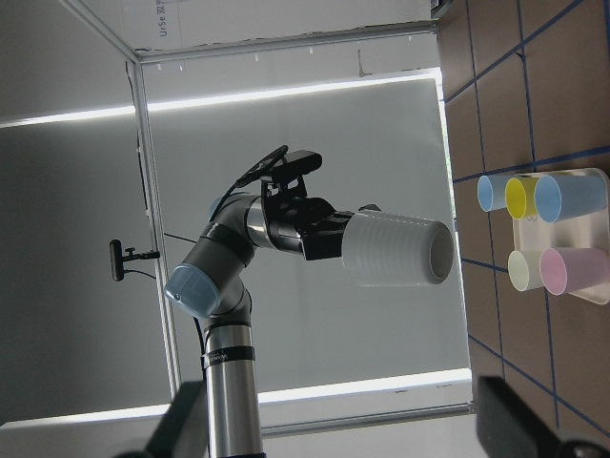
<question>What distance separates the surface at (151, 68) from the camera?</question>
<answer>140cm.</answer>
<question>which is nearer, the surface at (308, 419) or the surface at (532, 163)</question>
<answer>The surface at (532, 163).</answer>
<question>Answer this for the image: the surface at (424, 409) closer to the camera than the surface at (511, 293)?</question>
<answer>No.</answer>
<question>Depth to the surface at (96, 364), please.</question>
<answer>187cm.</answer>
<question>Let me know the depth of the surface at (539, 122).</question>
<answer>85cm.</answer>
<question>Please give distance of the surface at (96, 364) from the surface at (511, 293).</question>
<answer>165cm.</answer>
